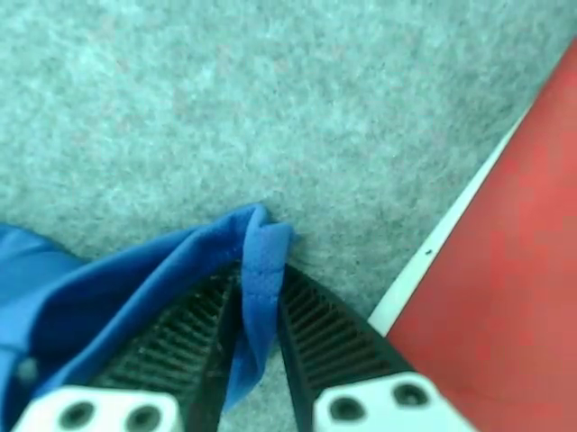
<question>How far into the scene is the spot at (211, 230), counting from the camera?</question>
<answer>roughly 4.4 inches</answer>
<question>How far into the scene is the spot at (459, 36), counting from the camera?</question>
<answer>roughly 4.0 inches</answer>
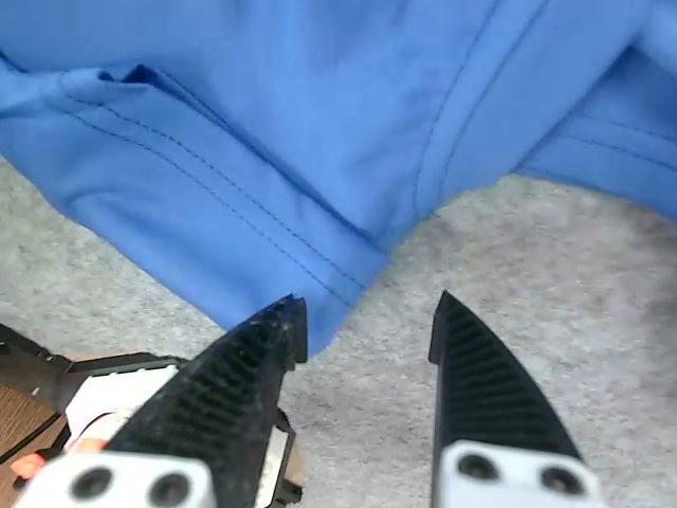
<question>How far into the scene is the spot at (433, 55), counting from the camera?</question>
<answer>roughly 4.5 inches</answer>
<question>How far into the scene is the spot at (606, 49), counting from the camera?</question>
<answer>roughly 4.0 inches</answer>
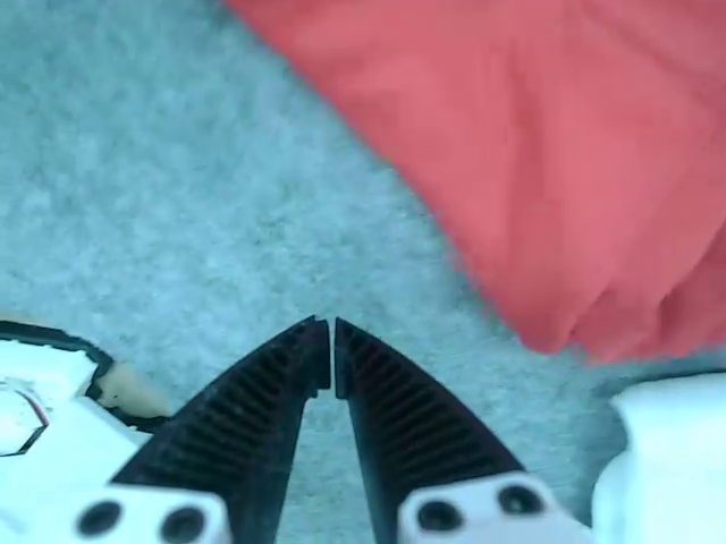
<question>How far into the scene is the spot at (313, 246), counting from the camera?</question>
<answer>roughly 6.7 inches</answer>
<question>How far into the scene is the spot at (110, 319), counting from the camera?</question>
<answer>roughly 8.1 inches</answer>
